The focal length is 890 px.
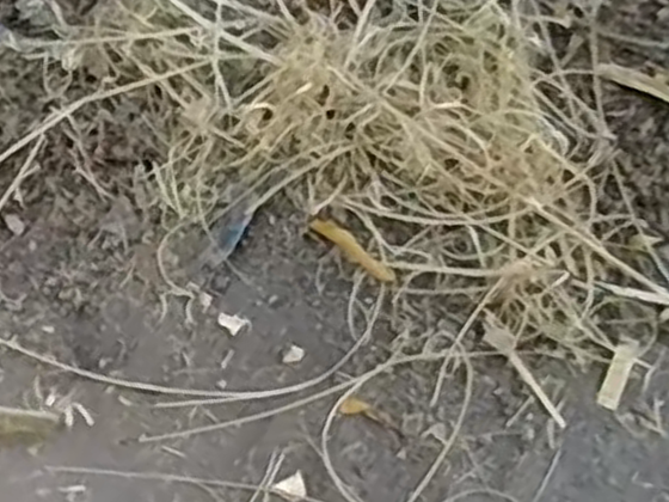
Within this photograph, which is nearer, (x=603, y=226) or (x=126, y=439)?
(x=126, y=439)

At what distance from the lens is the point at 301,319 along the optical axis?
2.656 ft

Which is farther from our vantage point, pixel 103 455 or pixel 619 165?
pixel 619 165

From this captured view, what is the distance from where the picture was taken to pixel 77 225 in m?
0.795

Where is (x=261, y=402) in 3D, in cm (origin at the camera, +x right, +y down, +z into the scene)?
(-6.5, 13.3, 78.7)

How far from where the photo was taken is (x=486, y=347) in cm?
79.5

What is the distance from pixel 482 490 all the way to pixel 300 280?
0.794 ft

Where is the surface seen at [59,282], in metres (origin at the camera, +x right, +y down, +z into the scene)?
(-0.245, 0.028, 0.792)

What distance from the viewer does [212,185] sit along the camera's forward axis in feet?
2.629

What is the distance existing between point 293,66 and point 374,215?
0.152m

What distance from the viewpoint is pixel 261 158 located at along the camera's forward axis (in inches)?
31.41

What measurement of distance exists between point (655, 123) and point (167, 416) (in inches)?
21.27

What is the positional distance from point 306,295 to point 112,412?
0.198 metres

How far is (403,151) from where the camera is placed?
78.8 cm

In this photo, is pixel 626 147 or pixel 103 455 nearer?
pixel 103 455

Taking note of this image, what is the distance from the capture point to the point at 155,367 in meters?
0.786

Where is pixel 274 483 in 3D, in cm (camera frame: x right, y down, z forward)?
(-5.1, 19.6, 75.2)

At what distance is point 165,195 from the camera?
0.797 metres

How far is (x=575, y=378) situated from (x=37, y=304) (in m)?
0.487

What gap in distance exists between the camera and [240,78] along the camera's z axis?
0.849 meters

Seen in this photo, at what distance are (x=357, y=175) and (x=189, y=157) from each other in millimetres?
152
